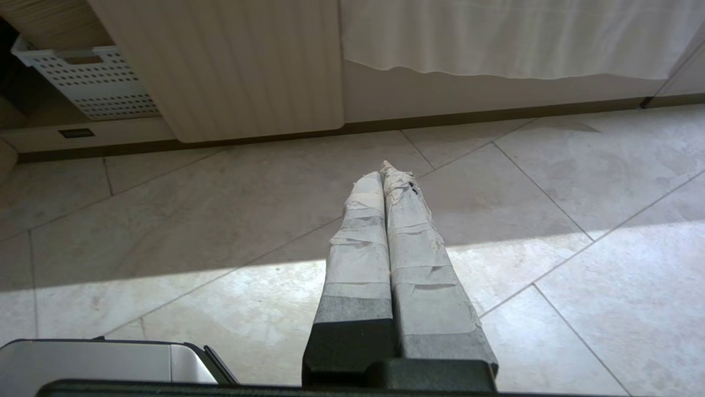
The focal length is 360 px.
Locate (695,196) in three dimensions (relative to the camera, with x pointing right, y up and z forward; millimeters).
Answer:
(814, 10, 811)

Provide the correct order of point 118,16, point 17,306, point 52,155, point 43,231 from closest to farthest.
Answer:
1. point 118,16
2. point 17,306
3. point 43,231
4. point 52,155

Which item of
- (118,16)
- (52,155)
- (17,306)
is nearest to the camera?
(118,16)

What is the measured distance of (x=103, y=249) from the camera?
30.28 inches

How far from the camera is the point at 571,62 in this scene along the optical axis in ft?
2.493

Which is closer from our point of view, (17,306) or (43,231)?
(17,306)

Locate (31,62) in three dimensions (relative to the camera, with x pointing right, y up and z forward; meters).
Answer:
(-0.667, 0.287, 0.725)

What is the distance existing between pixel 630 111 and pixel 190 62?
112.0 cm

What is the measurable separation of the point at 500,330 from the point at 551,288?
0.145 meters

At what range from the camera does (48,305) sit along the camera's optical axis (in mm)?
706

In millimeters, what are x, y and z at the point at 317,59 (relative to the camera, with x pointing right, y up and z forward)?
(-68, 279, 697)

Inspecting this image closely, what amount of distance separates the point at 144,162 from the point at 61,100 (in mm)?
274

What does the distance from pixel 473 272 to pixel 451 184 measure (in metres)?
0.218

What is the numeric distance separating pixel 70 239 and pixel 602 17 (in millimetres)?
1222

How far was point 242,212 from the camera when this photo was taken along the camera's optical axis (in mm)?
809

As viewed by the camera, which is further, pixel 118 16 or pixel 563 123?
pixel 563 123

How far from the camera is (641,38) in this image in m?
0.734

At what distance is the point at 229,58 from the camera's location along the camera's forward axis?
67.7cm

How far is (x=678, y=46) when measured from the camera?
77.6 cm

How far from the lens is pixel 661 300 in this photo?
0.677 meters

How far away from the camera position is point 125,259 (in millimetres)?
755

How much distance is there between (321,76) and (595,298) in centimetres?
70.8

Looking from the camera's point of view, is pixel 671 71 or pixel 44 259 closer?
pixel 44 259
